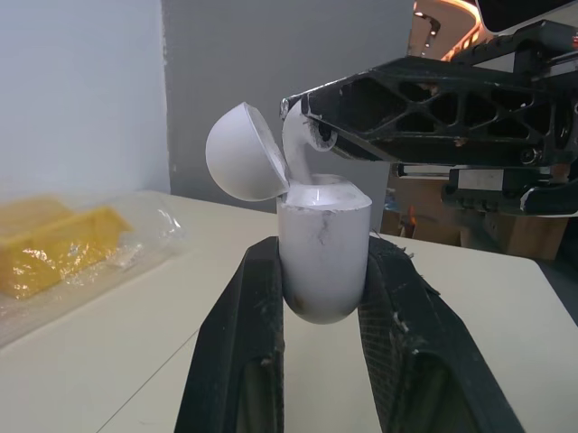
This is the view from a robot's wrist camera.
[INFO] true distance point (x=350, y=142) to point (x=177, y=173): 88.6 cm
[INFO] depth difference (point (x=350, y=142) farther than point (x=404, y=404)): 2.2 cm
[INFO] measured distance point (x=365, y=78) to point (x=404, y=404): 6.4 cm
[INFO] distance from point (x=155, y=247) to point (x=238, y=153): 44.6 cm
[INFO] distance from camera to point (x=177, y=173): 91.4 cm
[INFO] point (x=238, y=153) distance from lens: 7.6 cm
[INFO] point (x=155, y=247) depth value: 48.5 cm
